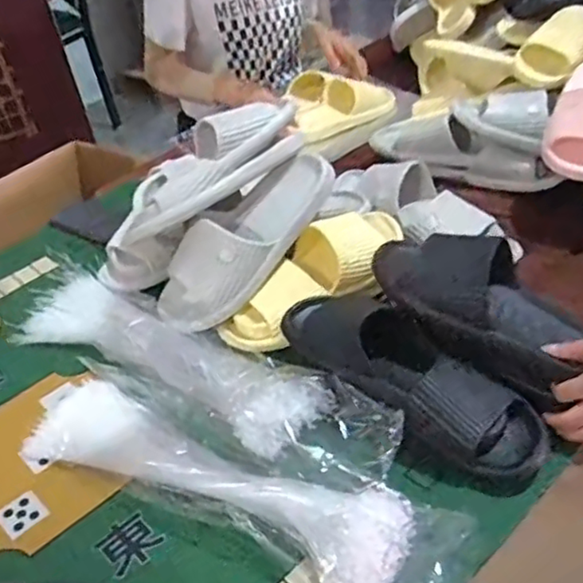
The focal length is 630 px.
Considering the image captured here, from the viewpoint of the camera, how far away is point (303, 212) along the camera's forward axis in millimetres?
844

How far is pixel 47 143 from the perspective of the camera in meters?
2.562

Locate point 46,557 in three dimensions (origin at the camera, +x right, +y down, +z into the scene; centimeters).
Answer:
(-24.3, 26.4, 59.4)

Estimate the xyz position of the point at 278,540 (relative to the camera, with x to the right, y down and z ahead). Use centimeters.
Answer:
(-1.2, 23.2, 56.1)

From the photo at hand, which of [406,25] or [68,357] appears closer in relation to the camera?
[68,357]

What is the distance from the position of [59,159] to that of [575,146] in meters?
1.187

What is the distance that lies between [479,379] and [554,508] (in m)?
0.153

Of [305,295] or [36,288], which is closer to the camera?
[305,295]

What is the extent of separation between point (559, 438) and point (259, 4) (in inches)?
44.28

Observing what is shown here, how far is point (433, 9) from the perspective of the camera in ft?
4.816

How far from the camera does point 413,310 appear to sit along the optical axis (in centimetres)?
66.4

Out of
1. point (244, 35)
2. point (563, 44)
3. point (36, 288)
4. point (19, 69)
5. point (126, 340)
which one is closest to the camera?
point (126, 340)

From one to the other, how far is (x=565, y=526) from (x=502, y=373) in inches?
6.61

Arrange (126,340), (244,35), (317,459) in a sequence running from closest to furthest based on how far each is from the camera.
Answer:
(317,459) < (126,340) < (244,35)

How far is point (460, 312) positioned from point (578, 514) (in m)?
0.235

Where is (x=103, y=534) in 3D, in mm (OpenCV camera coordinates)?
(-188, 245, 605)

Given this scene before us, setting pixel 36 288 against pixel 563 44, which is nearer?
pixel 36 288

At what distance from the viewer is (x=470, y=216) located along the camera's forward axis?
3.060 feet

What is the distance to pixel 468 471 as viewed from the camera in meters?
0.598

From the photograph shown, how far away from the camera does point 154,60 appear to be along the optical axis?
1.401 m

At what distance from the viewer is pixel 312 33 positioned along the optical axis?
1.498 metres

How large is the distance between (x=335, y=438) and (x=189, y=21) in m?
1.021

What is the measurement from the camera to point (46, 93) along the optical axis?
2517 mm
